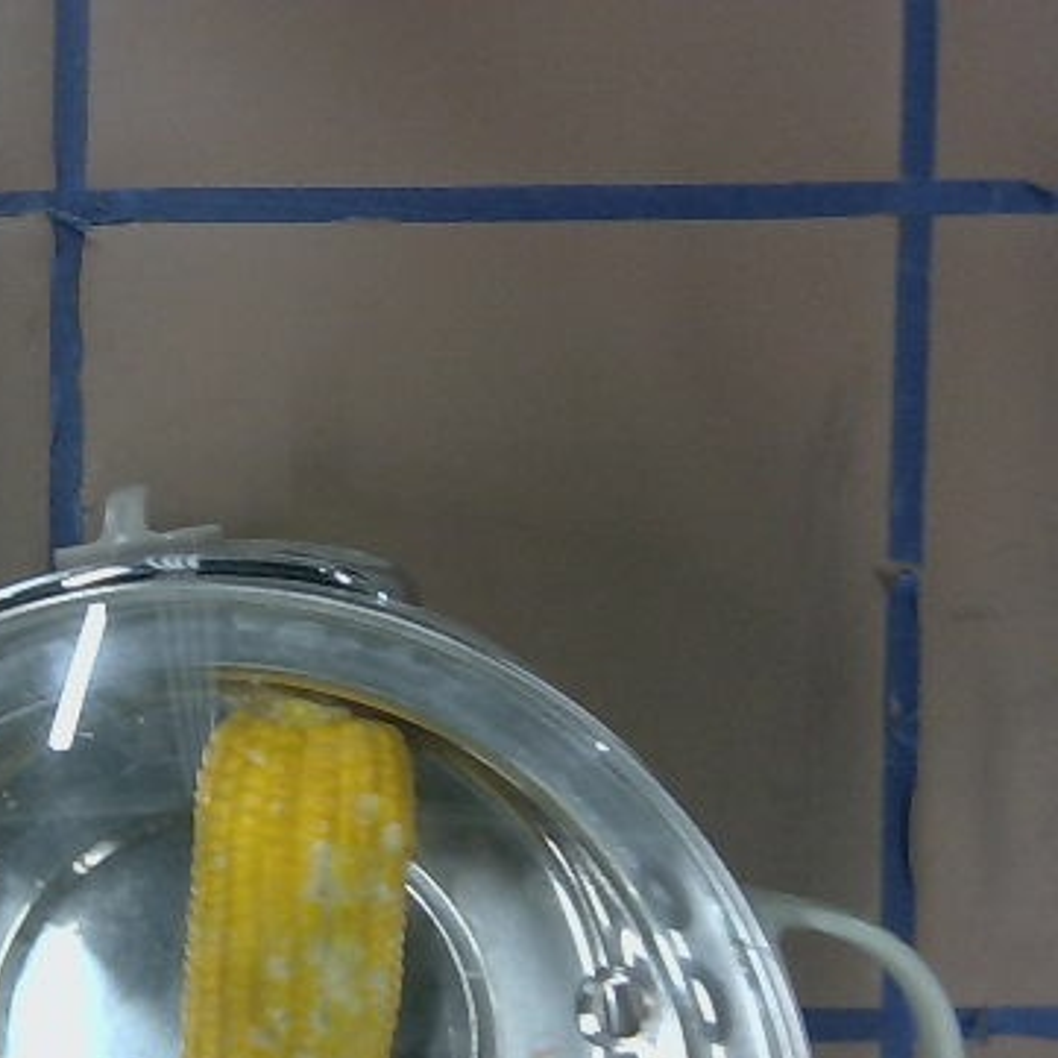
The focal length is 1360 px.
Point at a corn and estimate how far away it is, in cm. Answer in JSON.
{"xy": [309, 789], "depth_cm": 30.2}
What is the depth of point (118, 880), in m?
0.363
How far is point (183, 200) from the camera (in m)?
0.389
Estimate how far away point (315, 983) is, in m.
0.303
